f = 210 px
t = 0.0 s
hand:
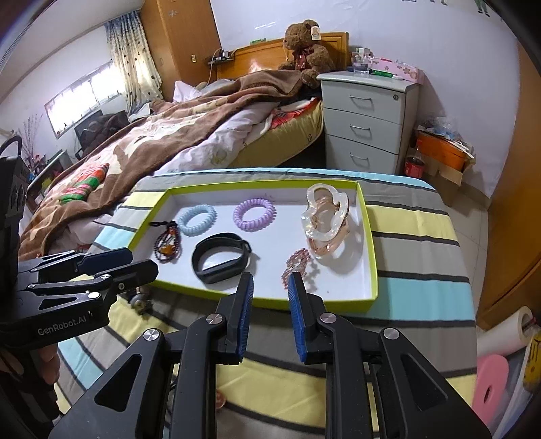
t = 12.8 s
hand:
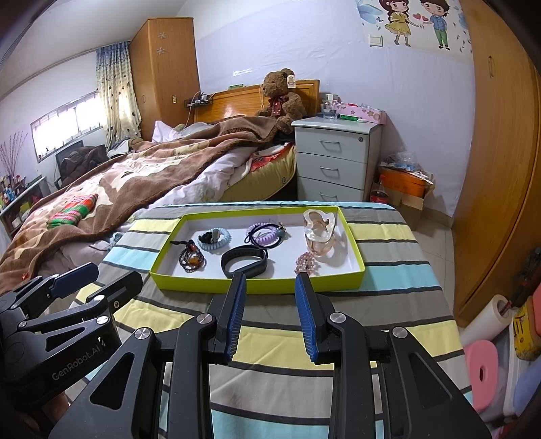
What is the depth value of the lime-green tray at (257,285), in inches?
9.2 inches

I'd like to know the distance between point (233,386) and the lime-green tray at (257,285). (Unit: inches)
4.7 inches

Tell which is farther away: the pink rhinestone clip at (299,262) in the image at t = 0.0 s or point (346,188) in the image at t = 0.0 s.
Point (346,188) in the image at t = 0.0 s

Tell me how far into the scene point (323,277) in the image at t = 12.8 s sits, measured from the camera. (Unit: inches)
8.8 inches

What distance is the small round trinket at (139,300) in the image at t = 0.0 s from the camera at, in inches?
7.2 inches

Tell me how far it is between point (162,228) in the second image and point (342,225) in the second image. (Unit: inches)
13.5 inches

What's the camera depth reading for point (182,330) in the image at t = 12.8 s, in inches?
2.7 inches

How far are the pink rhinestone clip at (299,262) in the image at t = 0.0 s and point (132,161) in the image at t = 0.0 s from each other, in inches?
29.4 inches

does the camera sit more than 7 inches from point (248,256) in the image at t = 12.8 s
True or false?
True

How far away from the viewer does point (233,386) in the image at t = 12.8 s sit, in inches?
6.1 inches

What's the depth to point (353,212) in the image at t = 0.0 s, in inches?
9.5 inches

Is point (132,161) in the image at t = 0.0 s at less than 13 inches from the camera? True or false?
False

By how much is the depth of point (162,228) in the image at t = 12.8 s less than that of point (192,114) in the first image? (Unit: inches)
26.0 inches

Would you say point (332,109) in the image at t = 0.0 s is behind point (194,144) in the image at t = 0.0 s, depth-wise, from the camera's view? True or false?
True

